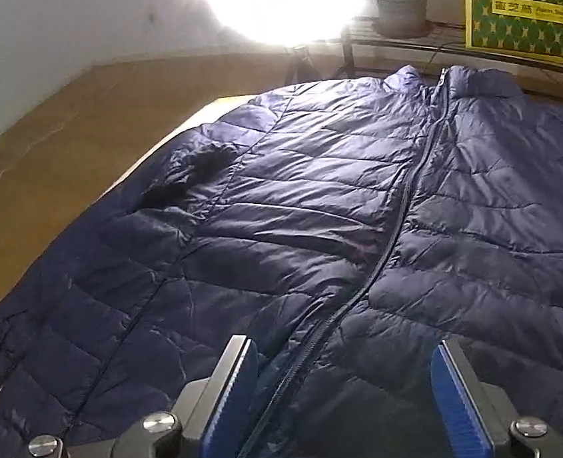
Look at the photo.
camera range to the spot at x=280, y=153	502mm
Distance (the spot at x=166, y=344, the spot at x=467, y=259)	261mm
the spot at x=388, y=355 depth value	253mm
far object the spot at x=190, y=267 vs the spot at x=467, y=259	The spot at x=190, y=267
